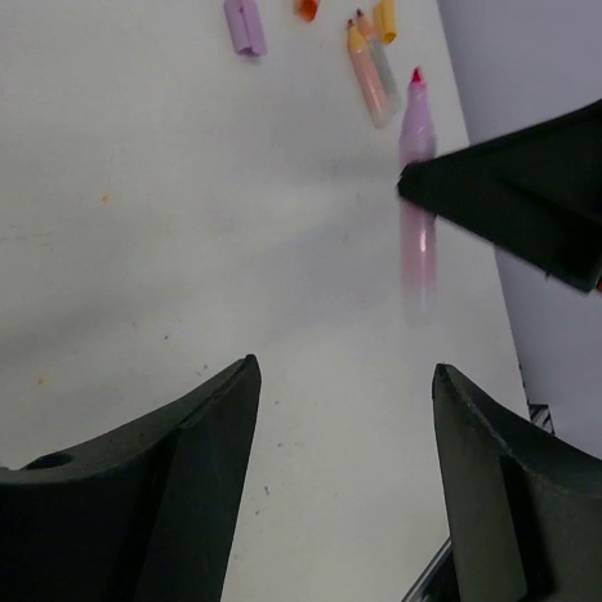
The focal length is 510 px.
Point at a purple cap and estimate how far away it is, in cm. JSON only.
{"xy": [245, 23], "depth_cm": 37.1}
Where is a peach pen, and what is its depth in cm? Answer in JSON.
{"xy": [368, 71], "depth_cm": 49.0}
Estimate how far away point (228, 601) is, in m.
0.33
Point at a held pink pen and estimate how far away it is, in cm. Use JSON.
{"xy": [418, 248], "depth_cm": 20.5}
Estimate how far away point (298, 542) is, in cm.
38.1
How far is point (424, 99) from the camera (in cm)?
19.7
